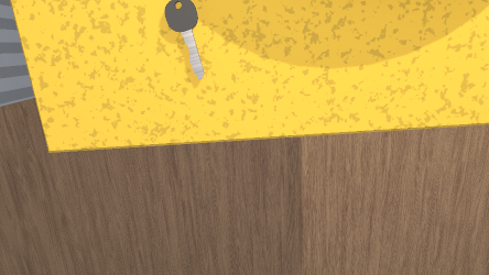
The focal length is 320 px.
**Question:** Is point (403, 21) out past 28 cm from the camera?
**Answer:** no

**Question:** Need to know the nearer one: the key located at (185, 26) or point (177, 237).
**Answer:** The key located at (185, 26), I think.

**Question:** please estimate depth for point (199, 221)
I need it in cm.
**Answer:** Point (199, 221) sits about 101.9 cm away.

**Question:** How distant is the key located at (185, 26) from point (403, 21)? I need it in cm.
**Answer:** ~13.0 cm

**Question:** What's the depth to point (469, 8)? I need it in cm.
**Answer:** It's about 19.4 cm away.

